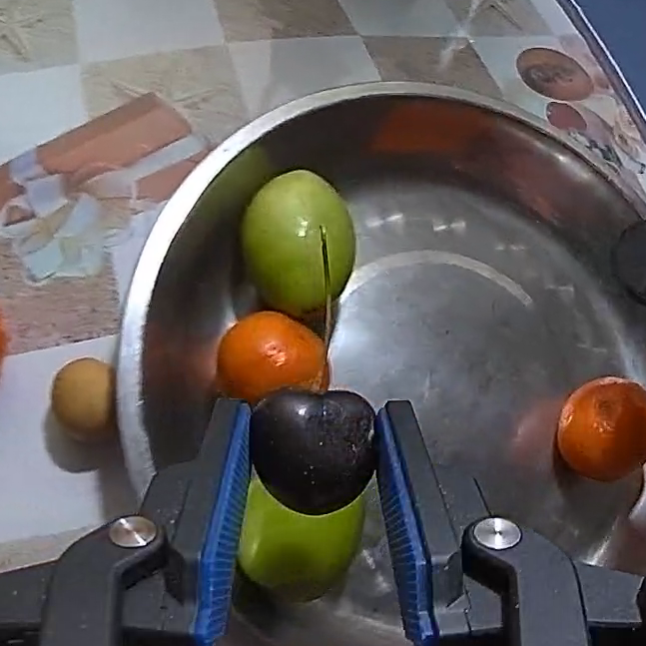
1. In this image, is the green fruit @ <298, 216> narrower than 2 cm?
No.
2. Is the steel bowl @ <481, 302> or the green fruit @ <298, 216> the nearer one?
The green fruit.
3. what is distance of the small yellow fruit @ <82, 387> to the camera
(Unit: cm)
Approx. 17.2 cm.
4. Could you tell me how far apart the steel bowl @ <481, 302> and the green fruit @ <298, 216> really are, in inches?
Approx. 3.6 in.
